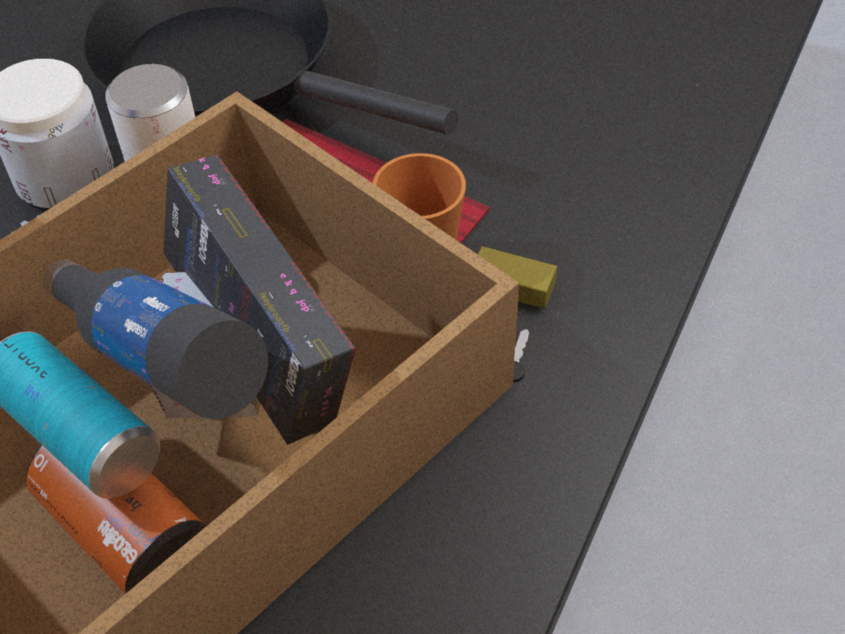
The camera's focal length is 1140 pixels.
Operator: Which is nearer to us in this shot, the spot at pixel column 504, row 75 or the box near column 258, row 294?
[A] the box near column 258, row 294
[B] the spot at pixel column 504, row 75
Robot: [A] the box near column 258, row 294
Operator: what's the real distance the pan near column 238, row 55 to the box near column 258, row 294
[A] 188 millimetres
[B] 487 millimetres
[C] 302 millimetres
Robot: [B] 487 millimetres
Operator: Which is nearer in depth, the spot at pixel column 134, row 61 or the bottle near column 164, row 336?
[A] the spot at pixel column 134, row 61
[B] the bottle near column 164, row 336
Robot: [B] the bottle near column 164, row 336
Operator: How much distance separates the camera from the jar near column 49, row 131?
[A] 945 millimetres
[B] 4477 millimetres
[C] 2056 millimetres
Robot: [A] 945 millimetres
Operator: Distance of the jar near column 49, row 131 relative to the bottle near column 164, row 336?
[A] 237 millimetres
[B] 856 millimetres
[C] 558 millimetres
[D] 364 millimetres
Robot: [D] 364 millimetres
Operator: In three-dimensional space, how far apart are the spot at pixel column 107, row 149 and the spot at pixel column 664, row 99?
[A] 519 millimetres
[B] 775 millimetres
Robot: [A] 519 millimetres
